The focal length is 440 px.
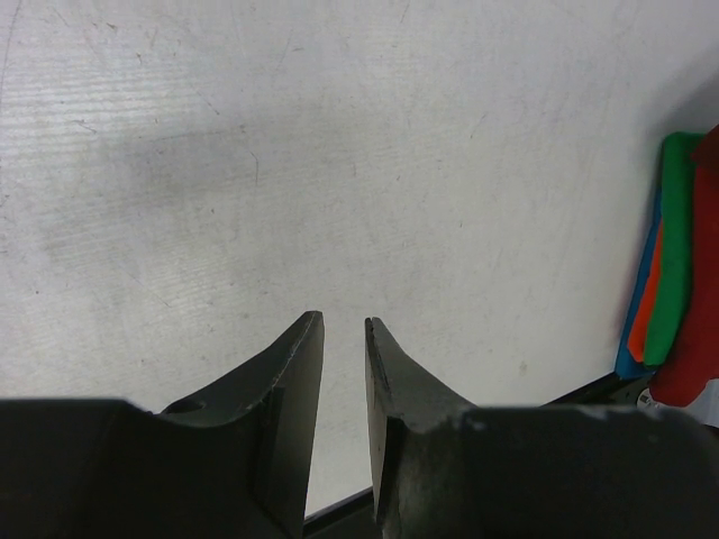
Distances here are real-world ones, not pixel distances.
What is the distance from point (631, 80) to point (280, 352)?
44.3 cm

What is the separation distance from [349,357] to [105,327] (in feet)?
0.564

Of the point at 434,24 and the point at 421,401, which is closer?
the point at 421,401

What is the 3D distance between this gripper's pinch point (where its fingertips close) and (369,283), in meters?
0.188

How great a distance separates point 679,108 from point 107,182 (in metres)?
0.514

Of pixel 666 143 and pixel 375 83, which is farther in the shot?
pixel 666 143

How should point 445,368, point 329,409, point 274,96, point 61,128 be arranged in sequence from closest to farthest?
point 61,128 < point 274,96 < point 329,409 < point 445,368

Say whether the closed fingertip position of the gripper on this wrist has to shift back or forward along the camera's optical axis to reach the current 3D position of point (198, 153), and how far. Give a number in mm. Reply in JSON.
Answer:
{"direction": "forward", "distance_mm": 111}

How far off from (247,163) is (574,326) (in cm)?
37.0

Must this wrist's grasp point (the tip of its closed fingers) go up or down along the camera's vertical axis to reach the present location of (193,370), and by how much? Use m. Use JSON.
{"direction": "down", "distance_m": 0.047}

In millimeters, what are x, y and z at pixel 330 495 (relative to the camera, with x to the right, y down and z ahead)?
(-23, 191, 378)

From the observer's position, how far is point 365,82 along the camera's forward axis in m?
0.293

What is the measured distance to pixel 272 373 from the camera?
0.303 ft

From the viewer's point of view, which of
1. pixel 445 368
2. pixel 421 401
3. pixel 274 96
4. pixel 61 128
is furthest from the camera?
pixel 445 368

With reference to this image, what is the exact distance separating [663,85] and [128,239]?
484mm

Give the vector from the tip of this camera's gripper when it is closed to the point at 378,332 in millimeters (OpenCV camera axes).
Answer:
(11, -1, -25)

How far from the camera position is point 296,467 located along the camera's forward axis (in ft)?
0.316

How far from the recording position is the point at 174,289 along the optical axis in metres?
0.276

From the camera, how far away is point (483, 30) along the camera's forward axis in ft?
1.048

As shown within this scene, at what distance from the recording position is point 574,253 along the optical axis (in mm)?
429

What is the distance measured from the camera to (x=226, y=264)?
11.26 inches

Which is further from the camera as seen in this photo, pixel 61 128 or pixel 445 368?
pixel 445 368

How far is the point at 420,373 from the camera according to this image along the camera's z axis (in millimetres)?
95

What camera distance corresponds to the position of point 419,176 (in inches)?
13.00

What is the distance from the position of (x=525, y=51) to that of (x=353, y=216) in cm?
18.9

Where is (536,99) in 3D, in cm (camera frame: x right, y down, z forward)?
(14.6, -14.3, 35.7)

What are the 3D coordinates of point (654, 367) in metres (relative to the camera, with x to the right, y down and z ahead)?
(0.321, 0.101, 0.471)
